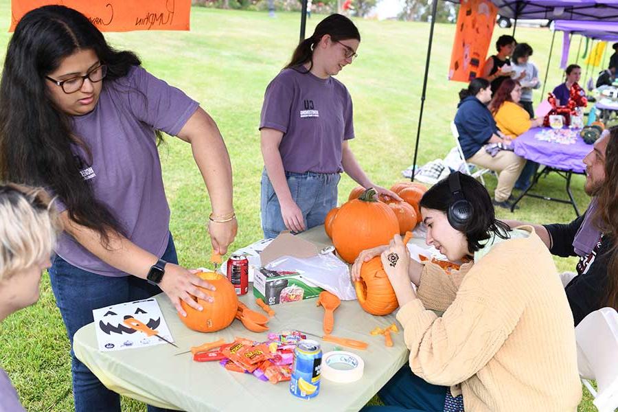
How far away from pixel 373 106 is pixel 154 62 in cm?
608

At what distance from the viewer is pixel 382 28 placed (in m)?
26.5

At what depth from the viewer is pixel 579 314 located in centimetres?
233

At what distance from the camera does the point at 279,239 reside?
8.02 feet

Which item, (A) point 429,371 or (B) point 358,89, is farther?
(B) point 358,89

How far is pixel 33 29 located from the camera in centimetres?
159

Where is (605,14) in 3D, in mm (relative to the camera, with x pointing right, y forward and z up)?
(4367, 7648, 2829)

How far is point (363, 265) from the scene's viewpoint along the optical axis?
213cm

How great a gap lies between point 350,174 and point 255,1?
22415 millimetres

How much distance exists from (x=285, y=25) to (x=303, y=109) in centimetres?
2040

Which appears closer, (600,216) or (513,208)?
(600,216)

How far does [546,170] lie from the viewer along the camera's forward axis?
24.4 feet

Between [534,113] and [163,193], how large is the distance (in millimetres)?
10534

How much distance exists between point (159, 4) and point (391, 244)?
1879 millimetres

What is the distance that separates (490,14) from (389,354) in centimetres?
561

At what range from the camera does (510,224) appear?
2709mm

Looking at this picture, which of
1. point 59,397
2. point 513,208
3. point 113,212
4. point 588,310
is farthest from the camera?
point 513,208

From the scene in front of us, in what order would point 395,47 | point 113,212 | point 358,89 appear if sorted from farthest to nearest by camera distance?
point 395,47 > point 358,89 > point 113,212

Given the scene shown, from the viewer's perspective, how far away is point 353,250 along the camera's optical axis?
97.0 inches

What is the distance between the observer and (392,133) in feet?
38.0

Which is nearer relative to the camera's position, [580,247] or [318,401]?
[318,401]

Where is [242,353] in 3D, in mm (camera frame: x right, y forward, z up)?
(-212, 1657, -470)

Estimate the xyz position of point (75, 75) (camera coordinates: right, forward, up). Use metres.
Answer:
(-0.75, 1.67, 0.42)
